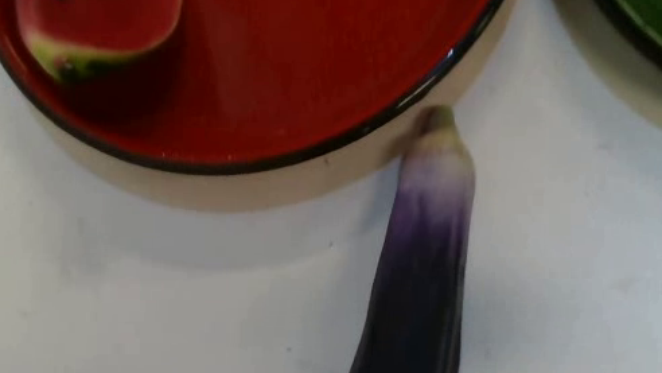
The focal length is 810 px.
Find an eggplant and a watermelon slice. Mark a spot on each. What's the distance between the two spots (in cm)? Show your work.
Eggplant: at (419, 368), depth ≈ 28.8 cm
Watermelon slice: at (96, 23), depth ≈ 32.0 cm
Gap in the image plane ≈ 18.2 cm
Depth gap = 32.0 - 28.8 = 3.2 cm
Distance = √(gap in the image plane² + depth gap²) = √(18.2² + 3.2²) = 18.5 cm
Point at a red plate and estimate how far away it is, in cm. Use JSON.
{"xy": [306, 98], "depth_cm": 35.0}
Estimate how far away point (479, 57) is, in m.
0.341
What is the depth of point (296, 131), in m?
0.336
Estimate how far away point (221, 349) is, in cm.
34.4
